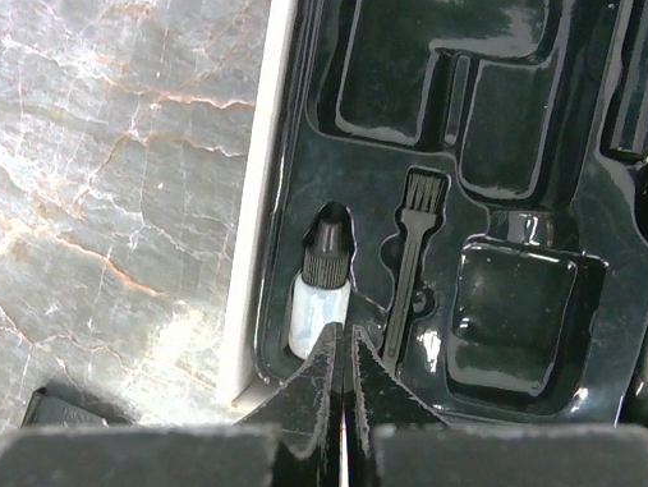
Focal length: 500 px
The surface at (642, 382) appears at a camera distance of 0.18 m.
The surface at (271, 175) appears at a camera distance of 0.18 m.
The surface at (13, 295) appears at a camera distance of 0.26 m.
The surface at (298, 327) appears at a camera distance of 0.19 m.
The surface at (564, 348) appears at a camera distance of 0.19 m.
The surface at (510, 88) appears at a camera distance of 0.21 m.
